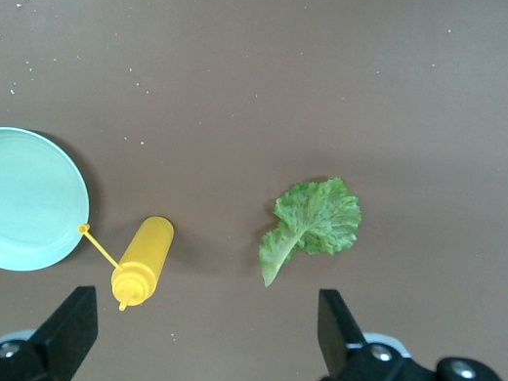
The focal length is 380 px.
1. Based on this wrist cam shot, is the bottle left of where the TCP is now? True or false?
True.
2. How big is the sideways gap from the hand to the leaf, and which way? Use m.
Right by 0.117 meters.
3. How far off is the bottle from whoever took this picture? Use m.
About 0.398 meters.
